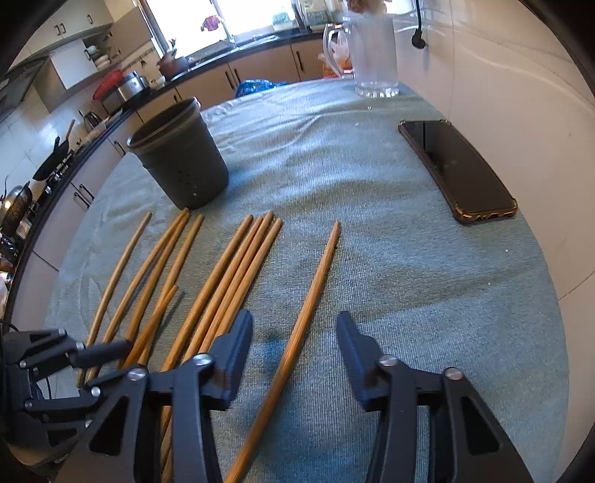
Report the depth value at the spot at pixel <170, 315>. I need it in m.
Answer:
approx. 0.17 m
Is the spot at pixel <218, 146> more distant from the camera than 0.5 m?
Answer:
nope
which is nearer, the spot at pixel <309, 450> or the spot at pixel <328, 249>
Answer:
the spot at pixel <309, 450>
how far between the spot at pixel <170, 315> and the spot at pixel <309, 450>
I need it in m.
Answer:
approx. 0.15 m
